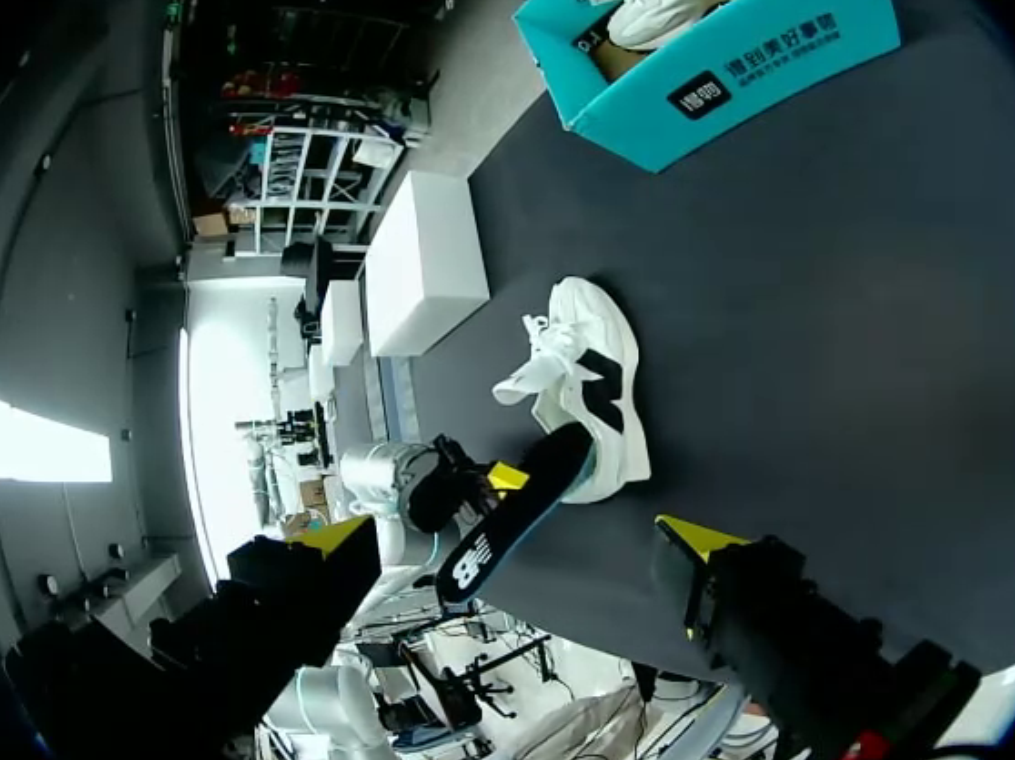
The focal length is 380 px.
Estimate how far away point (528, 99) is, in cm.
168.5
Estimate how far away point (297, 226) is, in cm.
405.0
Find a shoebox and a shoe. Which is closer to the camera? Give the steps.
Shoebox: at (690, 100), depth ~ 27.3 cm
Shoe: at (581, 368), depth ~ 44.3 cm
Depths: 27.3 < 44.3
Closer to the camera: shoebox
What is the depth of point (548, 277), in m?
0.59
